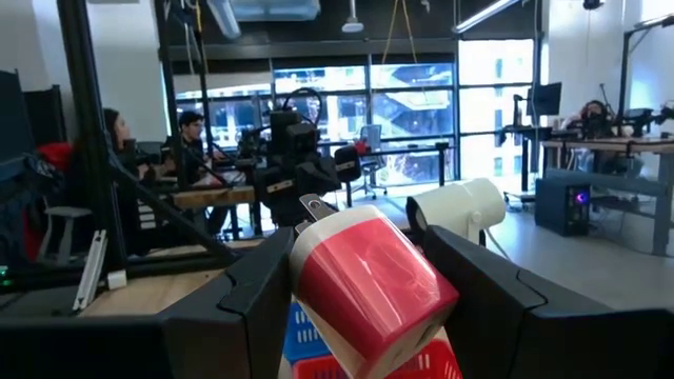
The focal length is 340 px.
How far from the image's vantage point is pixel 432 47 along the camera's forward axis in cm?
444.9

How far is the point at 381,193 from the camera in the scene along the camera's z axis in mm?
4531

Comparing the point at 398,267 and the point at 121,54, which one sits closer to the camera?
the point at 398,267

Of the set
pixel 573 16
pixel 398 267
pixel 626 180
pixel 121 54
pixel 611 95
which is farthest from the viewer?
pixel 573 16

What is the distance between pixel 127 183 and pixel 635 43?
4.617 metres

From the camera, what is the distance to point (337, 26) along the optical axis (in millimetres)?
4314

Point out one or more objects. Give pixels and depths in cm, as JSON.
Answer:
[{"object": "red-and-white block", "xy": [362, 284], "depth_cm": 7.8}]

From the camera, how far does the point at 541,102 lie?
352.9 cm

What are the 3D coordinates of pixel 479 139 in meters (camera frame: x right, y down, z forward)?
(1.951, -0.632, 4.610)

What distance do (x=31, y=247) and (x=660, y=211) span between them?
436.2 centimetres

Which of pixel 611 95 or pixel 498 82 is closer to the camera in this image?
pixel 611 95

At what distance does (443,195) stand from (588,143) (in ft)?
10.659

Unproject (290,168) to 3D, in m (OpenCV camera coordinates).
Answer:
(-0.069, -0.027, 0.531)

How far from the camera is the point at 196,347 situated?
4.3 cm

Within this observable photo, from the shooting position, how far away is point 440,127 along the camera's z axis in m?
4.584

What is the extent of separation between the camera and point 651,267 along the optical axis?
7.807ft

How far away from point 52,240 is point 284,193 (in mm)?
2019

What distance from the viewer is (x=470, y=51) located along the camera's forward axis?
4474mm
